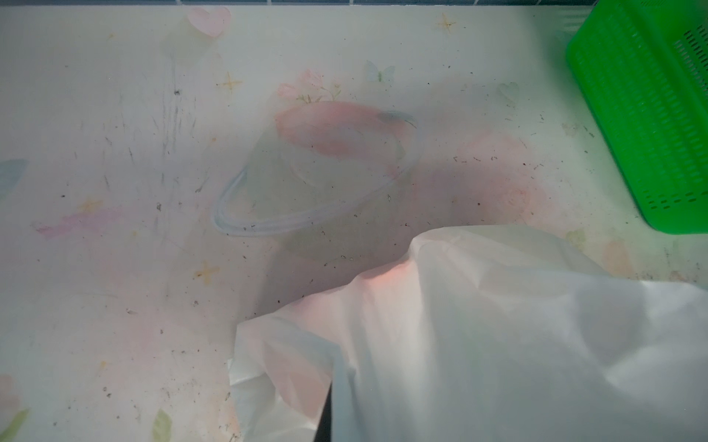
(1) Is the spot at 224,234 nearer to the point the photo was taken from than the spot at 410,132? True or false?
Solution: true
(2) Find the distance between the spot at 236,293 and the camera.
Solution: 255mm
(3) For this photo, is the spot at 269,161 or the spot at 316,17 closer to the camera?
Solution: the spot at 269,161
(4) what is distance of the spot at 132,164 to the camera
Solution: 270mm
